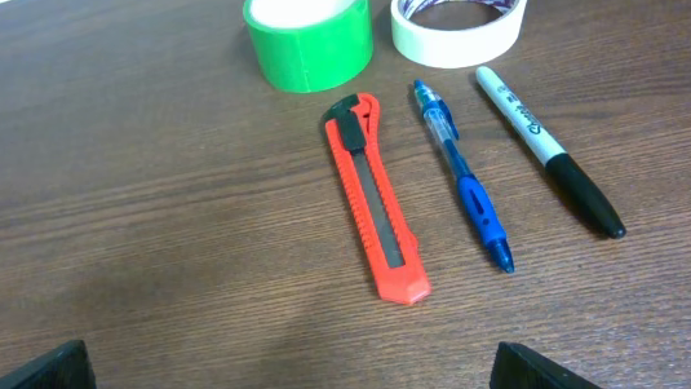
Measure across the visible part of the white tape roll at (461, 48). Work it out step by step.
True size: about 8.6 cm
Edge pixels: (391, 23), (521, 23)
Apparent size = 521 - 391 = 130 px
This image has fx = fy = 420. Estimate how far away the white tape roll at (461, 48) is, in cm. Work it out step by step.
Distance = focal length * true size / apparent size = 420 * 8.6 / 130 = 27.8 cm
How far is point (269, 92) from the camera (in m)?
0.320
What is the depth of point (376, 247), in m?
0.217
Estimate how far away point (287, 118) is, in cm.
29.9
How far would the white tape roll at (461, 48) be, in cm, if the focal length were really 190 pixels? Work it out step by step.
Distance = focal length * true size / apparent size = 190 * 8.6 / 130 = 12.6 cm
